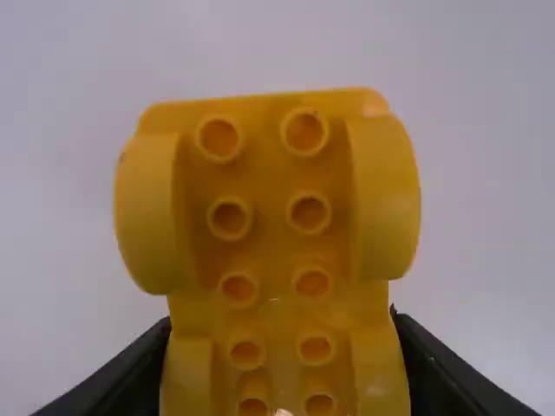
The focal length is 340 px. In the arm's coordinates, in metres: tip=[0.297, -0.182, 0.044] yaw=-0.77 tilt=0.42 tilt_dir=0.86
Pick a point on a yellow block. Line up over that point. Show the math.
Yellow block: at (270, 251)
Spot straight below the gripper: (286, 334)
Offset right in the image ≈ -0.003 m
Offset up in the image ≈ 0.026 m
Image right, in the arm's axes = (cos(yaw), sin(yaw)) = (cos(-0.77), sin(-0.77)) = (0.718, -0.696)
Image up, in the arm's axes = (-sin(yaw), cos(yaw)) = (0.696, 0.718)
Move = offset right × image right + offset up × image up = -0.003 × (0.718, -0.696) + 0.026 × (0.696, 0.718) = (0.016, 0.021) m
Target = tip + move = (0.297, -0.182) + (0.016, 0.021) = (0.313, -0.161) m
Distance to move = √(0.016² + 0.021²) = 0.026 m
Lined up before the move (within 0.02 m)? 0.026 ≥ 0.02, so no
